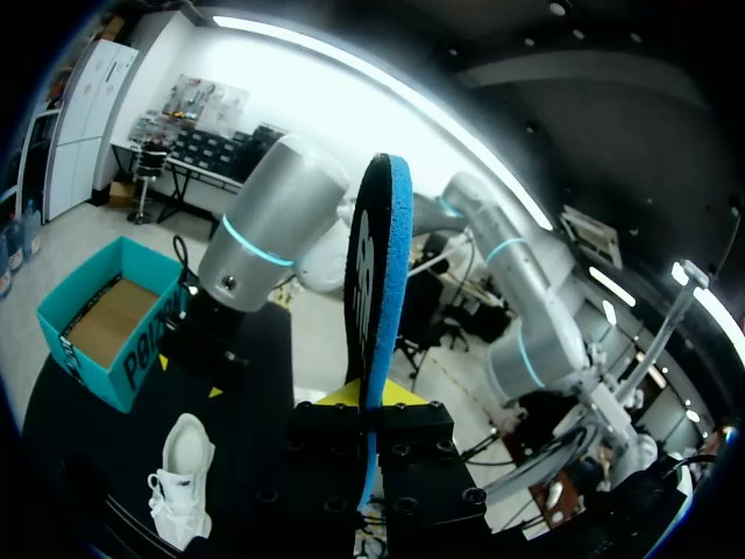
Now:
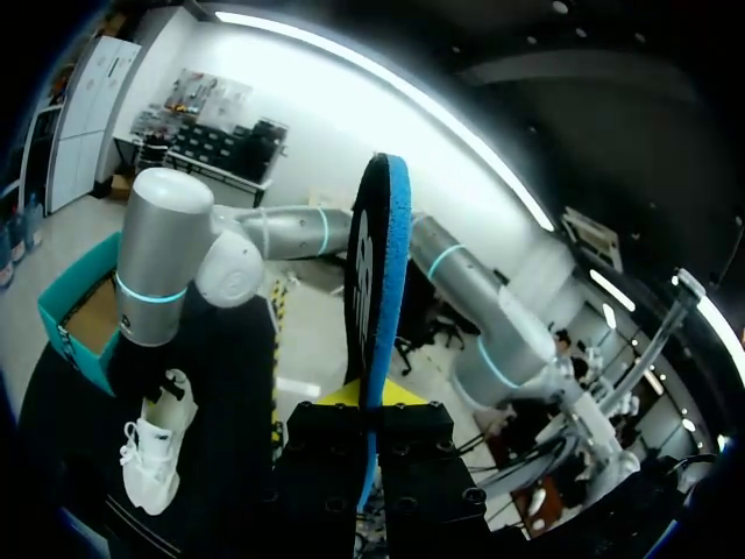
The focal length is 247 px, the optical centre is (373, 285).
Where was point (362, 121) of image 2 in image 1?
[361, 125]
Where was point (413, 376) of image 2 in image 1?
[419, 378]
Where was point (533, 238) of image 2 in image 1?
[532, 237]
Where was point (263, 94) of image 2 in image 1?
[261, 100]
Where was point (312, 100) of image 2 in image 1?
[311, 105]
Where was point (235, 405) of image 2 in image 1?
[257, 417]
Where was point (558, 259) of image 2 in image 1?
[557, 257]
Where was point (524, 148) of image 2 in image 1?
[521, 148]
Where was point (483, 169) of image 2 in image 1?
[482, 170]
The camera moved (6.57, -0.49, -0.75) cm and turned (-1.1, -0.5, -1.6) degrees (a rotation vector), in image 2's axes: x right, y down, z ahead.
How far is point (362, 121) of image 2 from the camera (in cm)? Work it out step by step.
Match in image 1: (361, 125)
Lens distortion: too large to triangulate
Estimated depth: about 241.6 cm
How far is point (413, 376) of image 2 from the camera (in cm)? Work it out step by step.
Match in image 1: (419, 378)
Lens distortion: small
With the camera's turn undone = (419, 378) rotated by (1.1, 0.5, 1.6) degrees = (418, 374)
Parallax in x = 418 - 413 = 5 px, too small to triangulate
Estimated depth: about 231.1 cm
